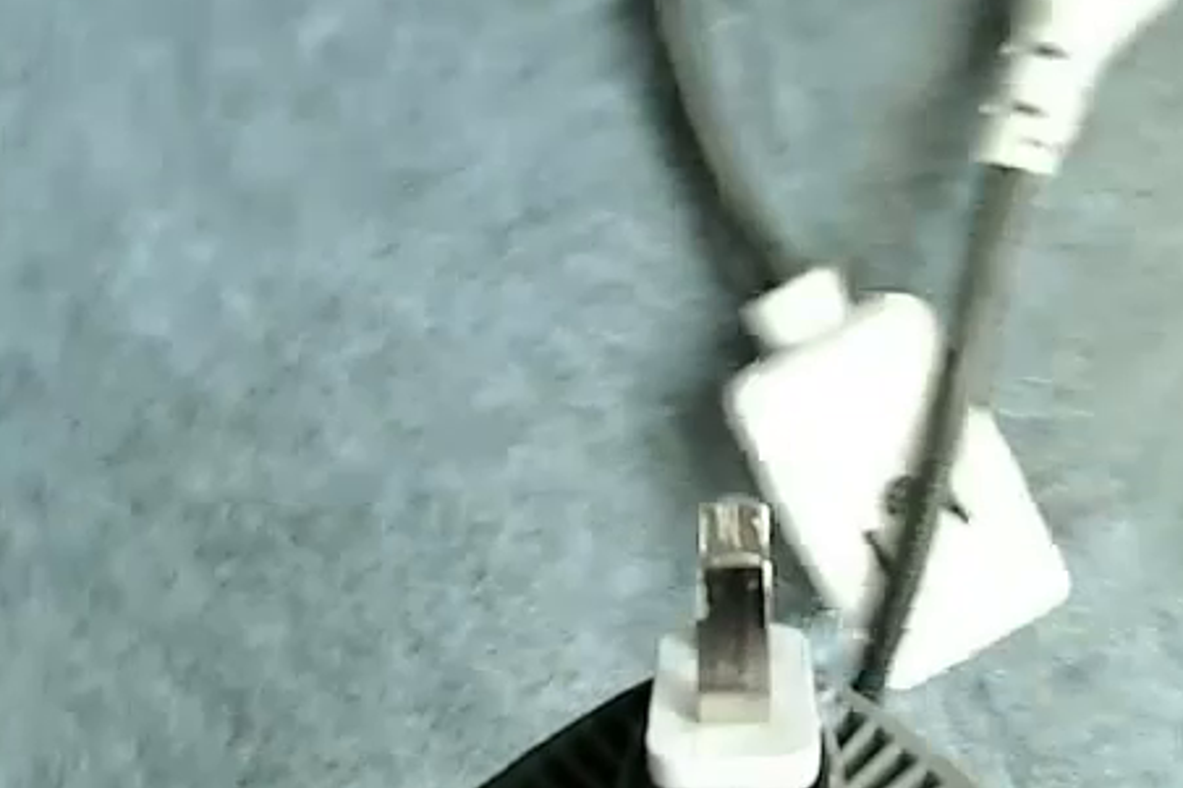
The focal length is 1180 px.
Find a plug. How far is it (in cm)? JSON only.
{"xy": [734, 702], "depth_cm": 11.0}
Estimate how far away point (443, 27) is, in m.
0.154
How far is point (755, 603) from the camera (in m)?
0.107
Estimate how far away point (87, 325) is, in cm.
16.4
